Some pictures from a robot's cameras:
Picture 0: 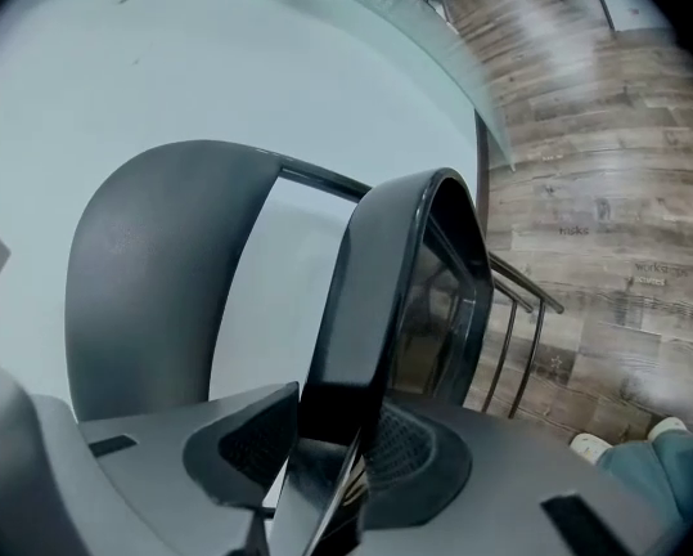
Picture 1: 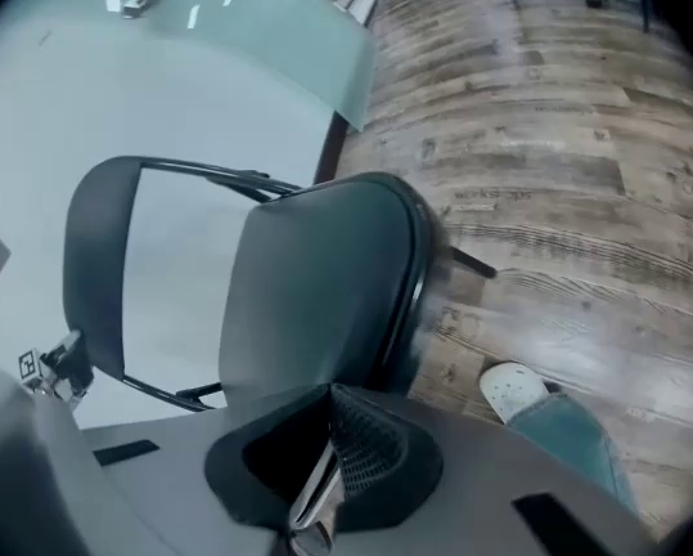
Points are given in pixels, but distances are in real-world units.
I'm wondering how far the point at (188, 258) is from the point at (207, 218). Just about 14.6 cm.
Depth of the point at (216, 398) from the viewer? Somewhere near 61.1 cm.
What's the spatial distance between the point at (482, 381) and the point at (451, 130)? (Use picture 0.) The distance is about 91.3 cm.
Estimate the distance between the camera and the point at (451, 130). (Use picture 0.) Estimated at 59.4 cm.
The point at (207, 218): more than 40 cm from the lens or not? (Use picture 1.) Yes
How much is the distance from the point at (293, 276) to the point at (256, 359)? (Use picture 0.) About 16.0 cm, straight-line.
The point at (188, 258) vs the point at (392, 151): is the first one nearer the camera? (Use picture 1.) Yes
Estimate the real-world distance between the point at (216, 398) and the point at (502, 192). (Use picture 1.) Straight line: 117.7 cm.
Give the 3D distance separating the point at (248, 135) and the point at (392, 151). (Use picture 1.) Approximately 53.7 cm.
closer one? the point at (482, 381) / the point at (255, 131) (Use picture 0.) the point at (255, 131)
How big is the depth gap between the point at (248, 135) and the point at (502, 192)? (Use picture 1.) 18.3 cm farther.
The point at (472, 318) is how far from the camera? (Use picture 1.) About 41.7 cm.
